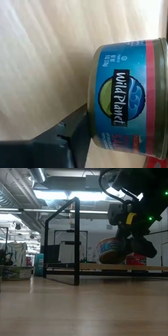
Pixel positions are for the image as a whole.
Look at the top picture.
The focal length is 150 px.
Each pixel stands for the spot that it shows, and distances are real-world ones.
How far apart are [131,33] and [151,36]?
5.70 inches

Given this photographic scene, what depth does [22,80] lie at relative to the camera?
0.350 feet

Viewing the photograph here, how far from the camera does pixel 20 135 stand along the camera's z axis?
0.354 ft

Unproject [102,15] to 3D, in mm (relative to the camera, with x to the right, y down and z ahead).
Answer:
(18, -69, 151)

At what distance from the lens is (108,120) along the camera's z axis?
3.25 inches

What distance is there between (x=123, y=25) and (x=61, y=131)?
0.151 meters

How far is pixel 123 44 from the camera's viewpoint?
97 mm

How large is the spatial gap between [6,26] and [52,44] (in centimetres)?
3.1

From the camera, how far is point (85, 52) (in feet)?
0.455

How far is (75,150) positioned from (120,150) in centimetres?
3.7

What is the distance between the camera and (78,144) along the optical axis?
72 millimetres

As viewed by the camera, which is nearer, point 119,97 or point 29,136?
point 119,97

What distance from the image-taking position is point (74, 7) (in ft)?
0.426

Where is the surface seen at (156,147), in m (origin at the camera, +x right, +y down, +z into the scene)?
(0.040, 0.035, 0.078)

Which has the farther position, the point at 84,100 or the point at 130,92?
the point at 84,100

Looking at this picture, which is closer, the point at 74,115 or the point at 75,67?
the point at 74,115

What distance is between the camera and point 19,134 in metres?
0.107
